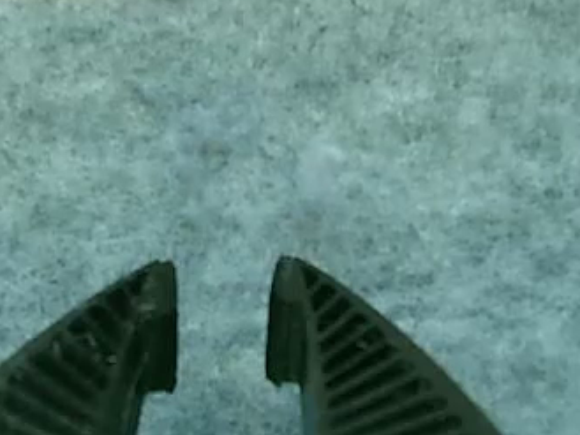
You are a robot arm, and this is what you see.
**Question:** Does the spot at pixel (43, 370) lie beyond 2 inches of the camera?
**Answer:** yes

**Question:** Does the spot at pixel (439, 203) lie beyond 2.9 inches of the camera?
**Answer:** yes

**Question:** Does the spot at pixel (318, 32) lie beyond 10 inches of the camera?
**Answer:** no

**Question:** Does the spot at pixel (64, 420) lie beyond 7.7 inches of the camera?
**Answer:** no

**Question:** Does the spot at pixel (552, 384) lie beyond 9.7 inches of the camera?
**Answer:** no

**Question:** Does the spot at pixel (328, 0) lie beyond 10 inches of the camera?
**Answer:** no

